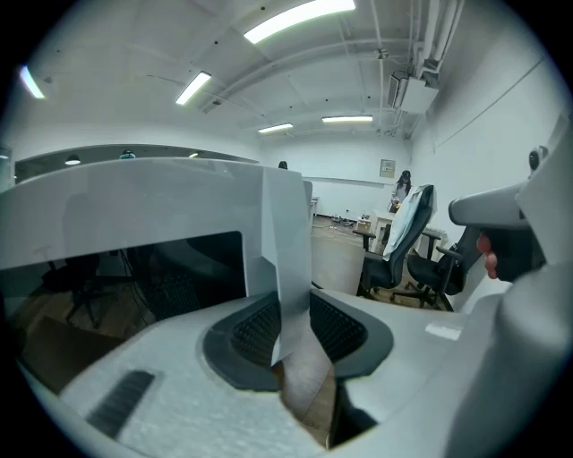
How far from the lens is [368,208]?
13.568 feet

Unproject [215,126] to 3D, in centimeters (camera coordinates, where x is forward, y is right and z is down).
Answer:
(354.8, -248.1, -336.6)

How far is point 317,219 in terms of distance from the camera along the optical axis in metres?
4.464

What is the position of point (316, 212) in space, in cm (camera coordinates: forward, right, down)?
(505.6, 100.9, -57.0)

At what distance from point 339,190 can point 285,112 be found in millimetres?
3167

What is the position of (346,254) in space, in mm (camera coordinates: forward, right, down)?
(546, 243, 116)

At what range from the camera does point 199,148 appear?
3.424 metres

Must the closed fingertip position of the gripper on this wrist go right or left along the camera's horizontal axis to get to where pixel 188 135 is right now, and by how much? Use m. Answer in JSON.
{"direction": "left", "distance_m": 3.016}

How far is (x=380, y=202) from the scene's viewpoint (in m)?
3.906

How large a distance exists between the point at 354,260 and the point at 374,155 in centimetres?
465.8

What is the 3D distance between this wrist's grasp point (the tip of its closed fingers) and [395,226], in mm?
1219

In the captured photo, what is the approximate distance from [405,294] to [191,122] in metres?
5.943

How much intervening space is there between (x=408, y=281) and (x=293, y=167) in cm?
499.2

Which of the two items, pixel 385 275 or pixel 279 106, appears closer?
pixel 385 275

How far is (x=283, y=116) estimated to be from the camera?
140.06 inches

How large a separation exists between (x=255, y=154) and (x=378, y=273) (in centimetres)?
610.5

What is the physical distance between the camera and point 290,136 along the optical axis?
15.290 ft

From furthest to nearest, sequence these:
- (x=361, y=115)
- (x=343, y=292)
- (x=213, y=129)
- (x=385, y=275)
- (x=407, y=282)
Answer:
(x=213, y=129)
(x=361, y=115)
(x=407, y=282)
(x=385, y=275)
(x=343, y=292)

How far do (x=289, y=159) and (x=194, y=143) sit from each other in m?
3.414

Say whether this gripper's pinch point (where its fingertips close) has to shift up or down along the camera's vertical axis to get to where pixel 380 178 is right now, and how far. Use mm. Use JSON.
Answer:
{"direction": "up", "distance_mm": 1622}

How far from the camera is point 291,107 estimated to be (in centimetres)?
326.2

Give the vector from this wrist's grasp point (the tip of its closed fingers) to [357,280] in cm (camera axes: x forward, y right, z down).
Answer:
(26.6, 20.0, 11.0)

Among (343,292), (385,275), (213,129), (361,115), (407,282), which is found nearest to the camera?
(343,292)

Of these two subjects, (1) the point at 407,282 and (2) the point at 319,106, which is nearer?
(1) the point at 407,282

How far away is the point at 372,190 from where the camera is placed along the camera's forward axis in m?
3.937

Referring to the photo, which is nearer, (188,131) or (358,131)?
(188,131)

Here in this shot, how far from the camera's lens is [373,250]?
179.7cm
